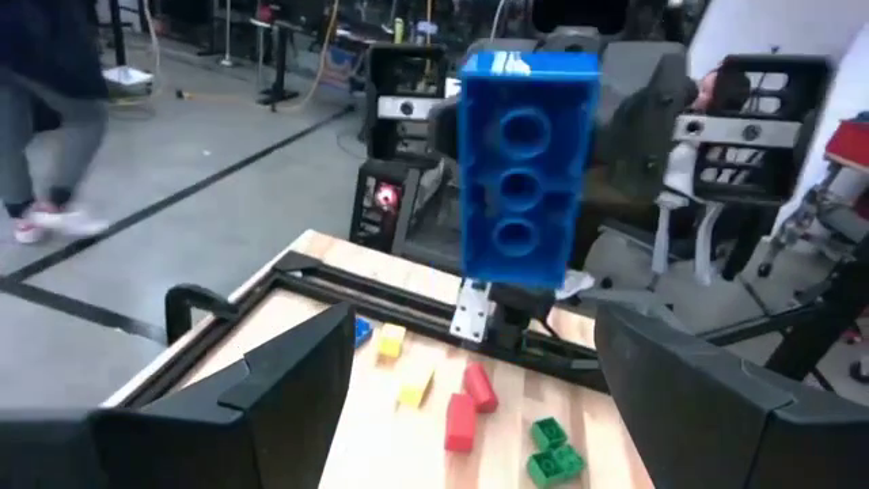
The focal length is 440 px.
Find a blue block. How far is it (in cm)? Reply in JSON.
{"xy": [530, 90], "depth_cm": 10.3}
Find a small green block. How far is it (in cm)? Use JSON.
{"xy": [541, 467], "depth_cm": 49.4}
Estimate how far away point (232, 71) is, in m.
5.018
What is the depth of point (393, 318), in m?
0.674
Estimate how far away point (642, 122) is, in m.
0.163
